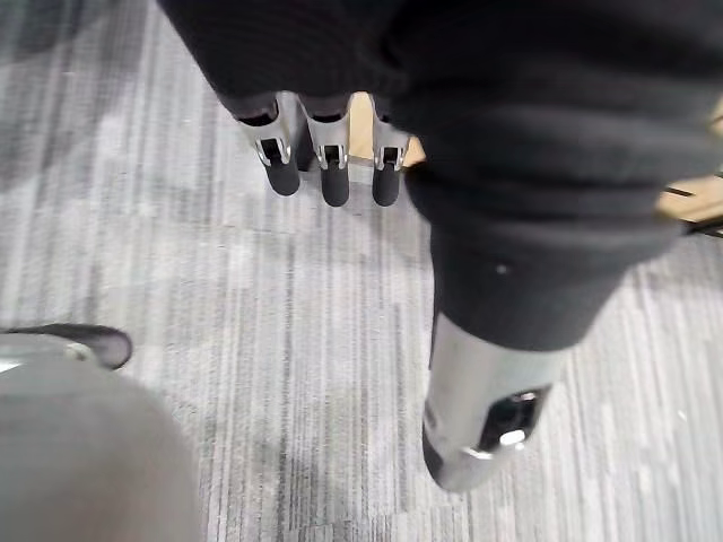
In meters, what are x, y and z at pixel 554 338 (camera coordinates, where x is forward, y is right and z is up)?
(0.065, 0.035, -0.011)

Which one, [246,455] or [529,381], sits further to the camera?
[246,455]

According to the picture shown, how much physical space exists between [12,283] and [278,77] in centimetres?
61.0

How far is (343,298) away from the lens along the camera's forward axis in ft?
2.00

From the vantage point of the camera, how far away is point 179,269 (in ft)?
1.75

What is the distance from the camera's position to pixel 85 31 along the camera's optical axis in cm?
52.9

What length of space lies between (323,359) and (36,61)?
633 millimetres

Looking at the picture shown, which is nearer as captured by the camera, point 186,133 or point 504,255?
point 504,255

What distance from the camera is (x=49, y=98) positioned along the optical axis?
50.4cm

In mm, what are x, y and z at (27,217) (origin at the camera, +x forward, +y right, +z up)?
(479, -484, 91)

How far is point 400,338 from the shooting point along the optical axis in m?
0.63

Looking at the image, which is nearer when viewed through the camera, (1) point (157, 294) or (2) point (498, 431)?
(2) point (498, 431)

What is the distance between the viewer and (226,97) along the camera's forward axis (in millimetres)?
82

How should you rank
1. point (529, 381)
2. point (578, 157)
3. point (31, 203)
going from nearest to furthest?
point (578, 157) < point (529, 381) < point (31, 203)

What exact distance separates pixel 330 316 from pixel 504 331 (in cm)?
54.5

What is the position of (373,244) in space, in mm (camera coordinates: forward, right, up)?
(638, 4, 69)

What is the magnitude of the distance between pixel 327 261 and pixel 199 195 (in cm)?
23.1

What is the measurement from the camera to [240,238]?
568 mm

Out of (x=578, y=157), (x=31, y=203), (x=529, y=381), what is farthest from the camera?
(x=31, y=203)

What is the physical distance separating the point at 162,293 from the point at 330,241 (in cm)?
27.7

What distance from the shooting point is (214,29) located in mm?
62

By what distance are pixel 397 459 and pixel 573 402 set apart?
0.43 metres

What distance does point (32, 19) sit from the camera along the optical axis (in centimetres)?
50.7
